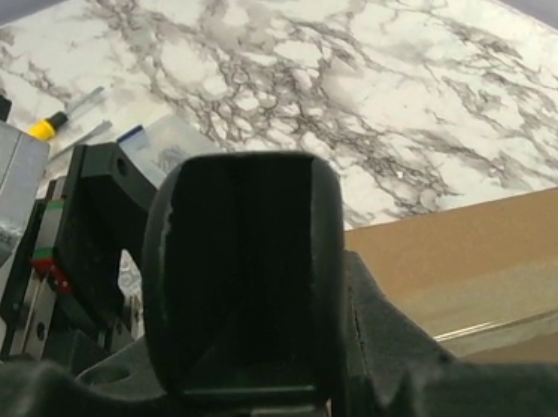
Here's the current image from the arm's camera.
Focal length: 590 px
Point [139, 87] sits 60.9 cm from the camera.
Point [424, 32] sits 65.8 cm from the camera.
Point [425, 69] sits 61.6 cm from the camera.
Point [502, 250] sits 24.2 cm from the camera.
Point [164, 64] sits 63.2 cm from the camera.
